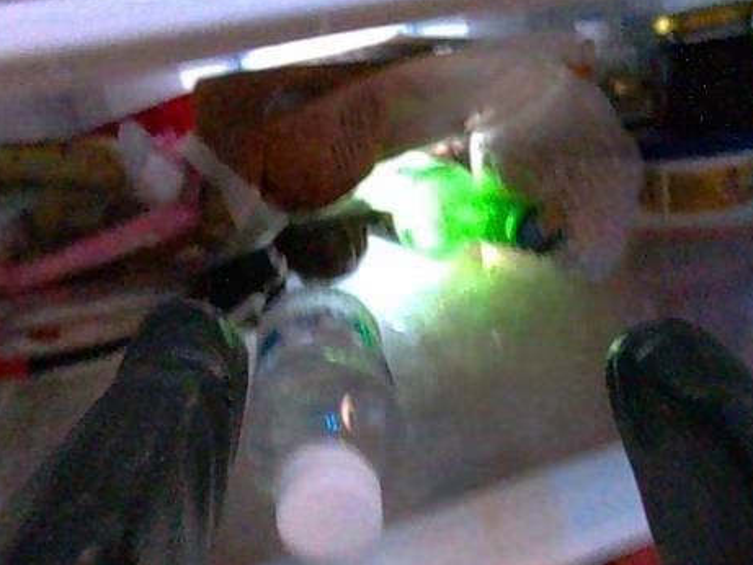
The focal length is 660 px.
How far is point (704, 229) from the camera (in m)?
0.419
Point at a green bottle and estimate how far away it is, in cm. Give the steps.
Position in the image: (445, 209)
Endpoints: (445, 256), (470, 175)
Apparent span = sqrt((470 - 445)**2 + (256 - 175)**2) = 85 px
True span ~ 5.6 cm
Distance = focal length * true span / apparent span = 660 * 5.6 / 85 = 43.5 cm
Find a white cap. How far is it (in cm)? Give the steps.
Position in the image: (329, 500)
Endpoints: (329, 440), (329, 562)
Apparent span = 562 - 440 = 122 px
True span ~ 3.6 cm
Distance = focal length * true span / apparent span = 660 * 3.6 / 122 = 19.5 cm
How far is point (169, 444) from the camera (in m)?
0.066
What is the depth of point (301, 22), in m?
0.110
